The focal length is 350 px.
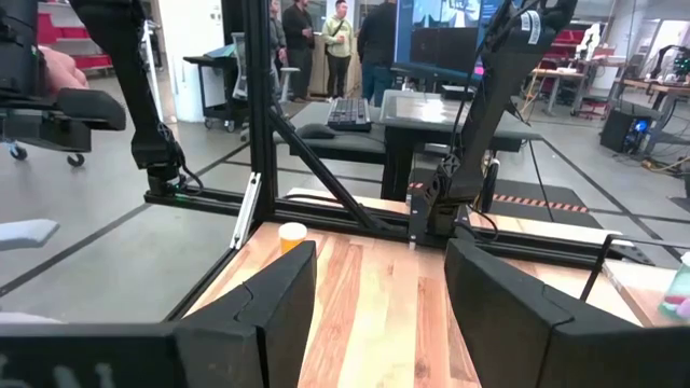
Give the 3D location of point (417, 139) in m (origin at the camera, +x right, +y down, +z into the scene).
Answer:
(0.197, -0.161, 1.012)

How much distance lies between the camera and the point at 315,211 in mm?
745

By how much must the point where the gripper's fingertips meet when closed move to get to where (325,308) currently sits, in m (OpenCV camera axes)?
(-0.047, 0.149, 0.403)

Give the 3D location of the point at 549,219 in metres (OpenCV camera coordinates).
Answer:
(1.480, 0.181, 2.570)

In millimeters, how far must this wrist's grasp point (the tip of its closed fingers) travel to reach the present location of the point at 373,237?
592

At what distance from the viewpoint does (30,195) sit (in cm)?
240.7

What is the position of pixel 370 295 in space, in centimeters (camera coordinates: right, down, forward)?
(3.2, 15.7, 54.2)

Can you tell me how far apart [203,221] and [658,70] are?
5.224 meters

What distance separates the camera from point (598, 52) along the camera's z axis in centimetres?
459.4

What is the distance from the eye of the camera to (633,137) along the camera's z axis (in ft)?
13.169

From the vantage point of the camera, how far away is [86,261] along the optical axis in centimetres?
182.0

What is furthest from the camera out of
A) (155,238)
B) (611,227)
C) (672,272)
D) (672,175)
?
(672,175)

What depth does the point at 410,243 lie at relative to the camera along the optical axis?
2.192 feet

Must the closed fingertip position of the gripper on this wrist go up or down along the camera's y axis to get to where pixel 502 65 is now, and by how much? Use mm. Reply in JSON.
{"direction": "up", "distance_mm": 196}

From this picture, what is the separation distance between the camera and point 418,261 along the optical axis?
0.633 m

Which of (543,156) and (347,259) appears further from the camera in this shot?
(543,156)

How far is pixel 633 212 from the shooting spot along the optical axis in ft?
8.989

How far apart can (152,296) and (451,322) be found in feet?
5.217

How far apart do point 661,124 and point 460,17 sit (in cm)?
434.0

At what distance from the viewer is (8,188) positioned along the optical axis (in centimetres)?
247.9

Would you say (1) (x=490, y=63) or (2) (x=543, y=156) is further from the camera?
(2) (x=543, y=156)

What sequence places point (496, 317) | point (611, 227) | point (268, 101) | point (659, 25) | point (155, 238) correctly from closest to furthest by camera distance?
1. point (496, 317)
2. point (268, 101)
3. point (155, 238)
4. point (611, 227)
5. point (659, 25)

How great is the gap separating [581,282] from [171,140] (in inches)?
33.16

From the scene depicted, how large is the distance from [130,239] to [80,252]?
244 mm

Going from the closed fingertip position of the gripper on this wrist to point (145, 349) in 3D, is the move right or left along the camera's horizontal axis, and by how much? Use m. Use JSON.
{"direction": "left", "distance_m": 0.031}

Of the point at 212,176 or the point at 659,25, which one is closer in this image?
the point at 212,176

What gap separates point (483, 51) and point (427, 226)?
0.339 meters
